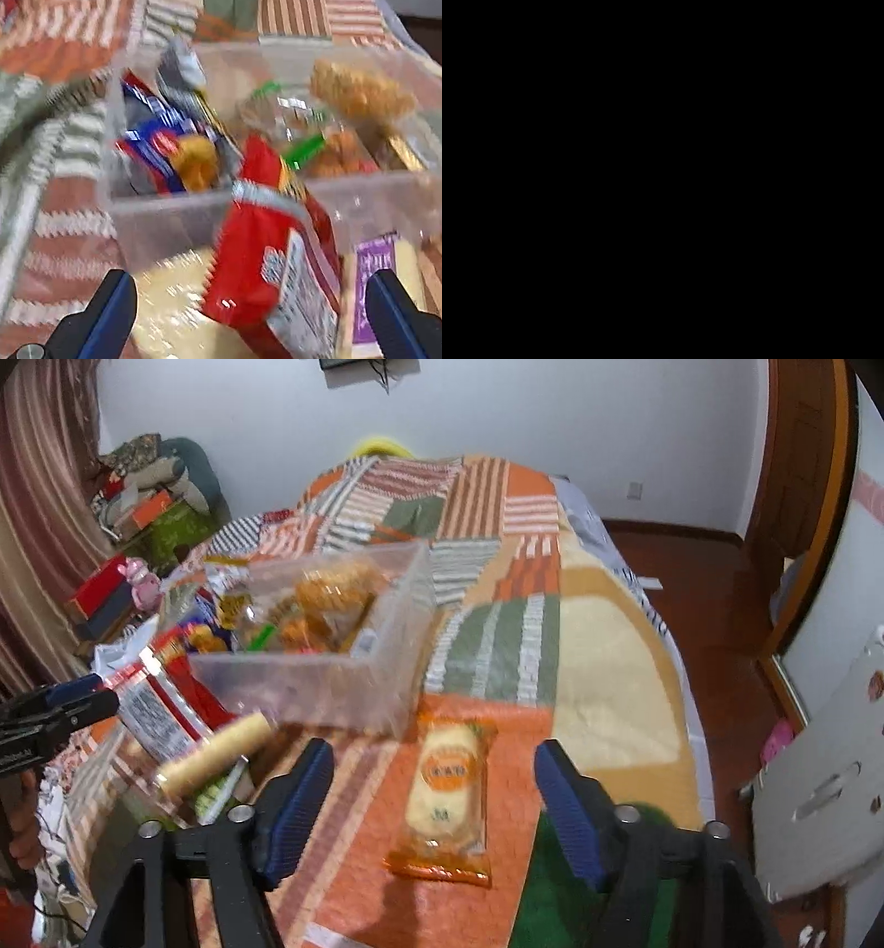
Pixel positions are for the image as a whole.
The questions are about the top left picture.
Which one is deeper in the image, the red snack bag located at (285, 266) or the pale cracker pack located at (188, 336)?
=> The pale cracker pack
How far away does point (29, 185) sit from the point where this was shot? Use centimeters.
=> 27.1 cm
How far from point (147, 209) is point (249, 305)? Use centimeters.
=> 7.9 cm
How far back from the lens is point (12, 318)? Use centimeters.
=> 20.1 cm
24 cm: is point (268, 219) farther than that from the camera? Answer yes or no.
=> No
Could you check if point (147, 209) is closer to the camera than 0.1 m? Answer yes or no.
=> No
